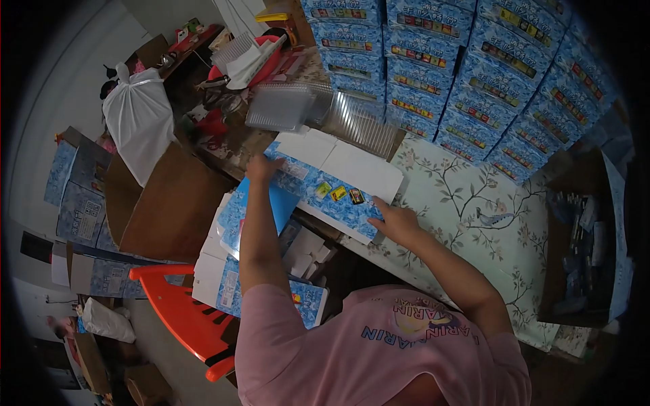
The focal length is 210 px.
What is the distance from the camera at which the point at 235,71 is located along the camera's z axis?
60.2cm

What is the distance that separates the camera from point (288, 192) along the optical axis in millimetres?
530

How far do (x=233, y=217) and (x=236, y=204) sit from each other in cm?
4.0

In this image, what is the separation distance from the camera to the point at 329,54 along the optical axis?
0.396 metres

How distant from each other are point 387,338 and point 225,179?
73.8cm

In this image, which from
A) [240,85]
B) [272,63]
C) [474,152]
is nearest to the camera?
[474,152]

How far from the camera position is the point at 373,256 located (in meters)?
0.485

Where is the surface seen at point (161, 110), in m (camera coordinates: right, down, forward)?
(-0.485, -0.300, 0.432)

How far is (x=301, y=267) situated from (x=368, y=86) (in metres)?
0.560

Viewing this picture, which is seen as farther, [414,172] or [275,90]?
[275,90]

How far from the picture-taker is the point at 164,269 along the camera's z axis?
0.621 meters

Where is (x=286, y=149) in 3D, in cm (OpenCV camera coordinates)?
(-10.3, -17.2, 57.4)

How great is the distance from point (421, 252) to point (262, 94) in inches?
25.94

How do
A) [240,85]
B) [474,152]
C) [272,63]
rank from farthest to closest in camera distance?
1. [272,63]
2. [240,85]
3. [474,152]

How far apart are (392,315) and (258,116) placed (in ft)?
2.197

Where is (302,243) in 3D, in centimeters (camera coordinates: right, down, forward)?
(-6.5, 10.8, 65.4)

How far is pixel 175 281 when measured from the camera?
3.807 feet

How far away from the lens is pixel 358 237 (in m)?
0.486

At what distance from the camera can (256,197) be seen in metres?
0.434

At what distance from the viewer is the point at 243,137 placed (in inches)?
26.58

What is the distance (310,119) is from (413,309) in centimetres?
58.1

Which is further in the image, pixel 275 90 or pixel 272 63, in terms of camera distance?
pixel 272 63
